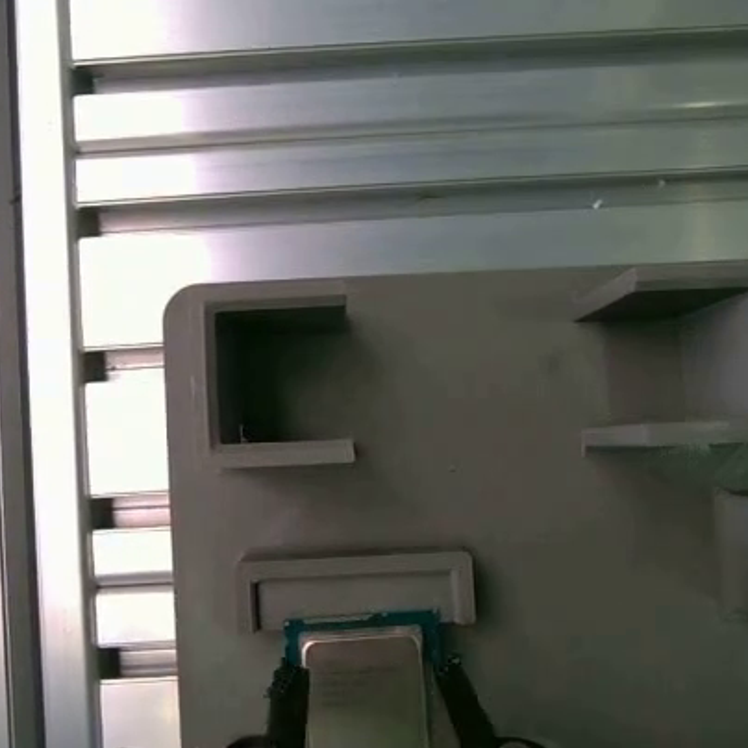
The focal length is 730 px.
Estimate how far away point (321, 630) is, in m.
0.177
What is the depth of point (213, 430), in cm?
15.3
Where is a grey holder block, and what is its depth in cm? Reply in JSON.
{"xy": [697, 334], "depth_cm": 18.1}
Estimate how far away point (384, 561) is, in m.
0.179
